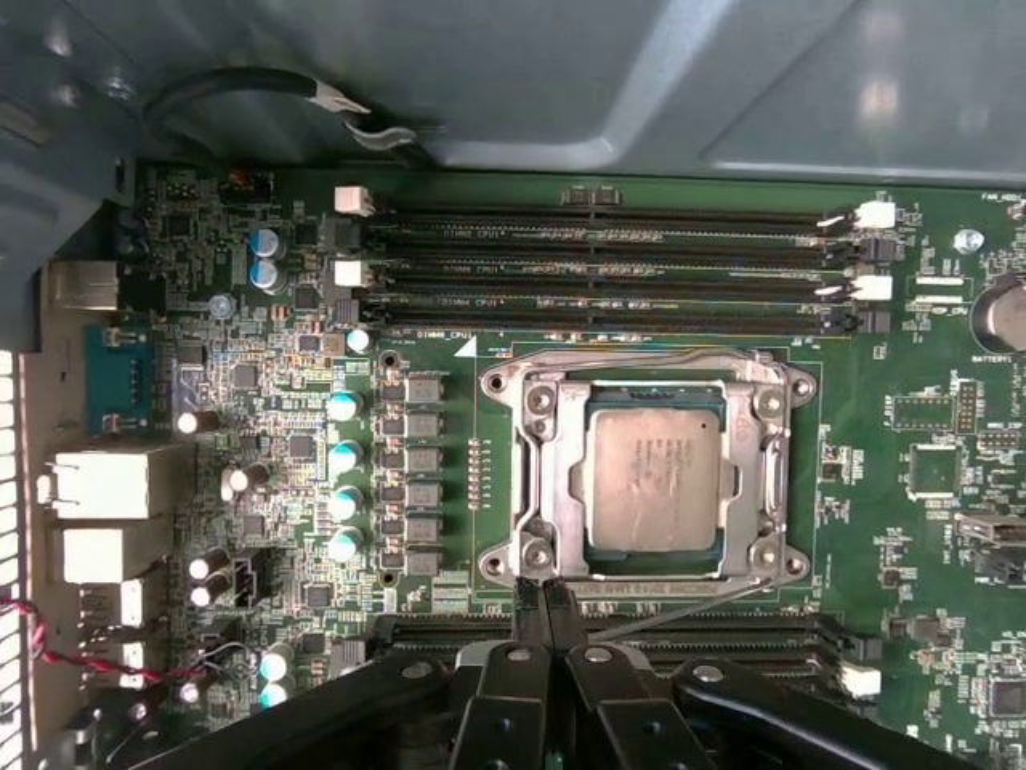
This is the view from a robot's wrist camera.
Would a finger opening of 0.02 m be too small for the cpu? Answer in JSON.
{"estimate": true}
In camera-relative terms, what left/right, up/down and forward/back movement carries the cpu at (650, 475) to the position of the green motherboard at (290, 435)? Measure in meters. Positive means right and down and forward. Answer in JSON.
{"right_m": -0.108, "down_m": -0.012, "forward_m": 0.003}
